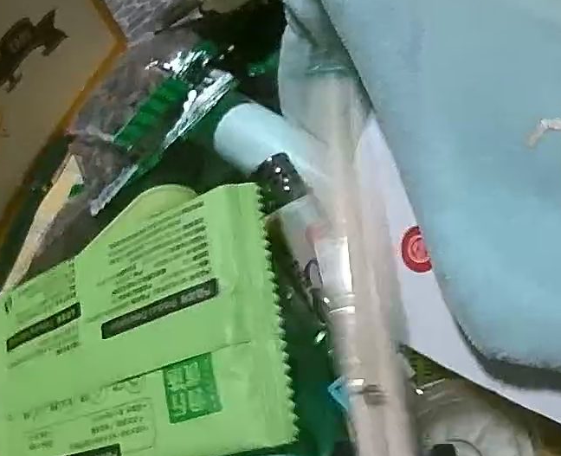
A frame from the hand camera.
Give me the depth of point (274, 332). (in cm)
12.5 cm.
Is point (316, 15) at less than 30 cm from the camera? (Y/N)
Y.
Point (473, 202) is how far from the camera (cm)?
10.6 cm.
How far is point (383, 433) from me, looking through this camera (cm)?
10.7 cm.
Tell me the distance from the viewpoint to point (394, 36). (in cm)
11.6 cm.
